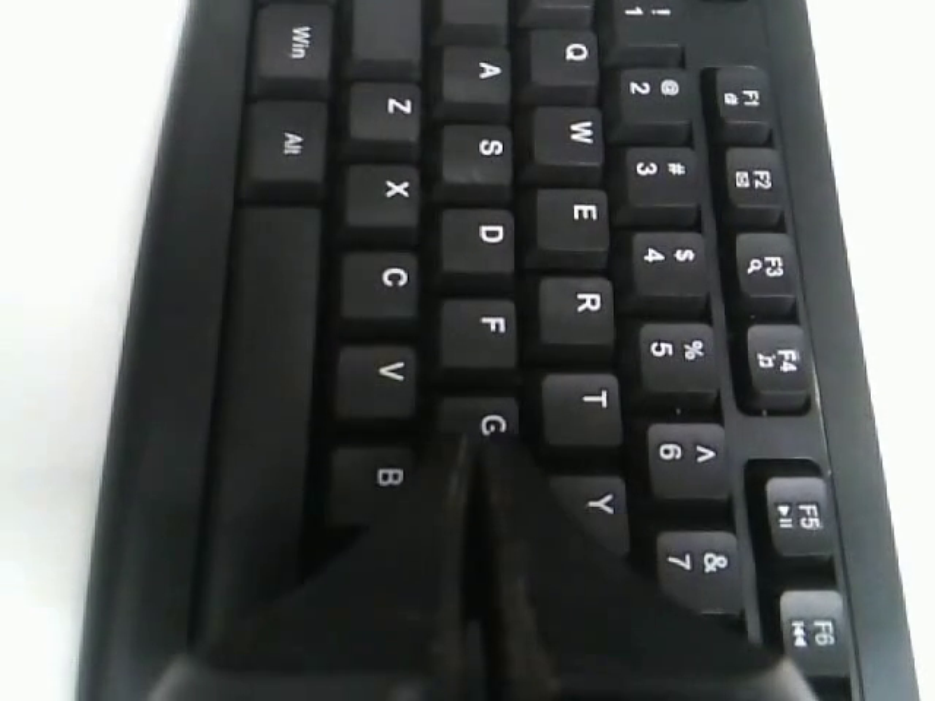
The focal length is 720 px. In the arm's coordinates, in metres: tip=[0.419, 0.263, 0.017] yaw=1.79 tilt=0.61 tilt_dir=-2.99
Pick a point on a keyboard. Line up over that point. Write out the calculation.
Keyboard: pixel (482, 234)
Where the gripper would land: (472, 521)
Offset right in the image ≈ 0.002 m
Offset up in the image ≈ 0.054 m
Image right, in the arm's axes = (cos(yaw), sin(yaw)) = (cos(1.79), sin(1.79)) = (-0.217, 0.976)
Image up, in the arm's axes = (-sin(yaw), cos(yaw)) = (-0.976, -0.217)
Move = offset right × image right + offset up × image up = 0.002 × (-0.217, 0.976) + 0.054 × (-0.976, -0.217) = (-0.053, -0.010) m
Target = tip + move = (0.419, 0.263) + (-0.053, -0.010) = (0.366, 0.253) m
Distance to move = √((-0.053)² + (-0.010)²) = 0.054 m
Lined up before the move (within 0.02 m)? 0.054 ≥ 0.02, so no
